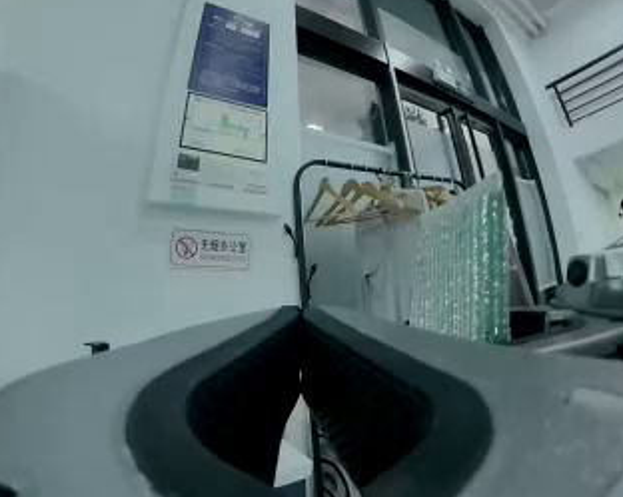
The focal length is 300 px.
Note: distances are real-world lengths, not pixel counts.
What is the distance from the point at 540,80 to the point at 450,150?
354.6cm

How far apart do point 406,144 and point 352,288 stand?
1.058m

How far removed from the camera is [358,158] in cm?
171.3

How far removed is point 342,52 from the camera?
1.740 metres

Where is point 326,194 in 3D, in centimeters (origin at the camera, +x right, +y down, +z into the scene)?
(5.9, -20.8, 116.3)

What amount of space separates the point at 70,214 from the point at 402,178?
1.283 meters

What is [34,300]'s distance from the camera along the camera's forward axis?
0.638 meters

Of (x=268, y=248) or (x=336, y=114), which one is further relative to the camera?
(x=336, y=114)

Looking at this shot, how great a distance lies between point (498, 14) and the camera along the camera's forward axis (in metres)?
3.481

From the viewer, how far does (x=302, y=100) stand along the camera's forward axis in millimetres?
1628

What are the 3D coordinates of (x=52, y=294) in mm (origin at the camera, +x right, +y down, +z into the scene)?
(-669, 162, 666)

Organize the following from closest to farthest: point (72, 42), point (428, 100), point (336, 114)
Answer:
point (72, 42) < point (336, 114) < point (428, 100)

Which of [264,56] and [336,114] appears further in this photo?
[336,114]

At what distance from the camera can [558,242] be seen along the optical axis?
322.8 centimetres

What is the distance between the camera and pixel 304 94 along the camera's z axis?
1645 millimetres

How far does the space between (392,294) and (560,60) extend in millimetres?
5778

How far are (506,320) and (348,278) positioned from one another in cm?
122.6

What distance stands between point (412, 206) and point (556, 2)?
628.3cm

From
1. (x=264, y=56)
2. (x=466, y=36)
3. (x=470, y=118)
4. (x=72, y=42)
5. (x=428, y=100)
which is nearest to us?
(x=72, y=42)

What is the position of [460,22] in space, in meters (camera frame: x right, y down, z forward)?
(2.128, -2.949, 3.117)

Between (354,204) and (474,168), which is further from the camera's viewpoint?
(474,168)

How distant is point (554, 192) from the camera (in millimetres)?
3242

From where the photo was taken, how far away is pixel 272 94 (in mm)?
1041
